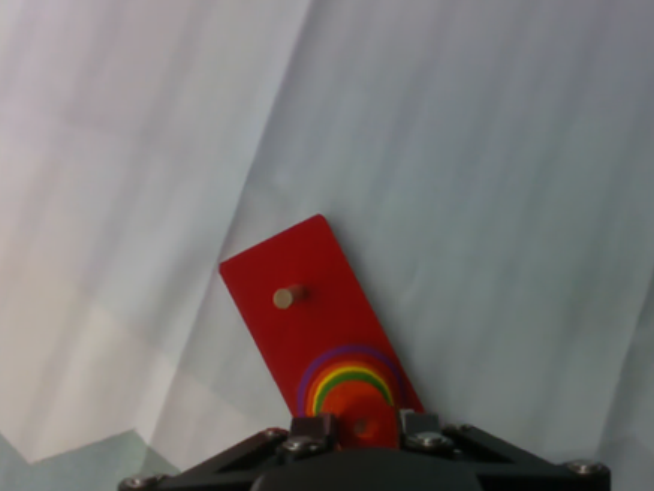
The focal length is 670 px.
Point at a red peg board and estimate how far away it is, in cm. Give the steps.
Pixel: (328, 325)
Endpoints: (266, 364), (372, 311)
Apparent size = sqrt((372 - 266)^2 + (364 - 311)^2) = 119 px
True size: about 5.8 cm
Depth = focal length * true size / apparent size = 670 * 5.8 / 119 = 32.7 cm
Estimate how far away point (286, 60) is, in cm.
35.5
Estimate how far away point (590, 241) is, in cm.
35.7
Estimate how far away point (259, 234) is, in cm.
34.8
